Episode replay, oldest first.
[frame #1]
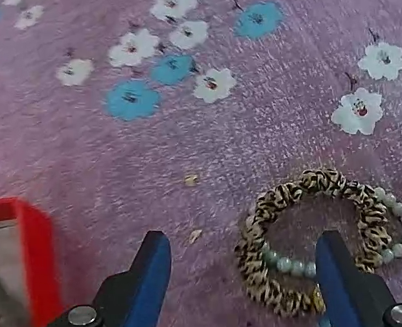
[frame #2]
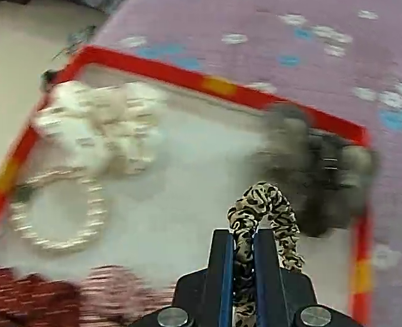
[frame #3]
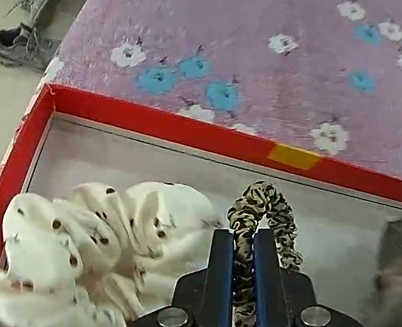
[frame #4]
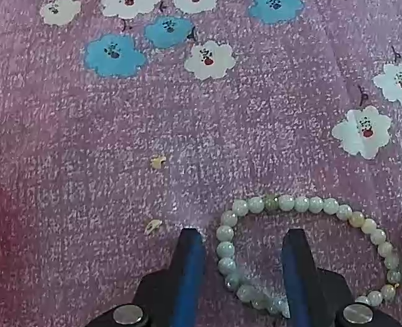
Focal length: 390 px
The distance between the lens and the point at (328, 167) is 14.3 cm.
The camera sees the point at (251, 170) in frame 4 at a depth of 14.2 cm.
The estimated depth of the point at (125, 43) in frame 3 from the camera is 22.5 cm.
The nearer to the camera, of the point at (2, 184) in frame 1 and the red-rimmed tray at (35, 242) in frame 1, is the red-rimmed tray at (35, 242) in frame 1.
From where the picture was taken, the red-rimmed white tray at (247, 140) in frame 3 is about 18.5 cm away.
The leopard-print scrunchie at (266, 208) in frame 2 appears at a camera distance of 14.1 cm.
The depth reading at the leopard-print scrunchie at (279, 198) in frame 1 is 15.6 cm.
